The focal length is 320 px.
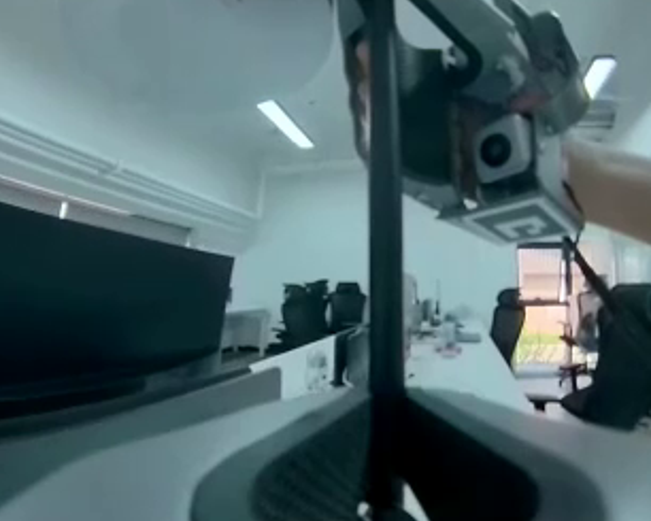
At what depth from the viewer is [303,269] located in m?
4.692

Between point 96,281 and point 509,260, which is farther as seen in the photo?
point 509,260

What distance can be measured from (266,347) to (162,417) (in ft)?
13.634

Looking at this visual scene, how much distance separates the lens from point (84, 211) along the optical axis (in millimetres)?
3093

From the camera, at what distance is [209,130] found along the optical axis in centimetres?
431.1

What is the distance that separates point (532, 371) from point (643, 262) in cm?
203.5

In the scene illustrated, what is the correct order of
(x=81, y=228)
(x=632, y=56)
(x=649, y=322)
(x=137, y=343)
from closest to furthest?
1. (x=81, y=228)
2. (x=137, y=343)
3. (x=649, y=322)
4. (x=632, y=56)

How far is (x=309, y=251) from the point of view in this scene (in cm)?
470.5

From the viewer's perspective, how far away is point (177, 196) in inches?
143.61

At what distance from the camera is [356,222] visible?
4559mm

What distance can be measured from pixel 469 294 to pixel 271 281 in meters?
2.826

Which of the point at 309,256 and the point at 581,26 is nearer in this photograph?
the point at 581,26

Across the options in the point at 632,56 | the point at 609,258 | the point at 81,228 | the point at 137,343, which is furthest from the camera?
the point at 609,258

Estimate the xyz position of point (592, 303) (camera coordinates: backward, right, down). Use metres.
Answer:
(-2.851, 2.958, 0.538)

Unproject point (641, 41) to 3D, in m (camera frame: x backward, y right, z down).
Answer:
(-1.842, 3.111, -2.210)

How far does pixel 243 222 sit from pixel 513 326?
13.039 feet

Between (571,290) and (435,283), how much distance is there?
1971 millimetres

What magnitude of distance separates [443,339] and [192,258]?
67.17 inches

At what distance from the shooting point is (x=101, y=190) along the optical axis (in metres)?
3.043

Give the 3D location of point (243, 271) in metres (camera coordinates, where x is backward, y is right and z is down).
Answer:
(-4.947, -1.259, 0.168)

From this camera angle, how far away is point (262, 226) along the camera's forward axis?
4953 mm

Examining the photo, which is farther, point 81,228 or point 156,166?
point 156,166

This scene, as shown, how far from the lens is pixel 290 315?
250.1 centimetres
